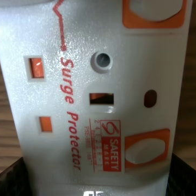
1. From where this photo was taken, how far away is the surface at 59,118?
Roughly 2.5 in
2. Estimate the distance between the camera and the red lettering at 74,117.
Roughly 2.5 in
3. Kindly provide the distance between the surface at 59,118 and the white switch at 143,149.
Roughly 1.3 in
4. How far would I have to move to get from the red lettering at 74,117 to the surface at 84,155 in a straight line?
Roughly 0.6 in
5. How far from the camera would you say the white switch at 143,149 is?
Roughly 2.6 in
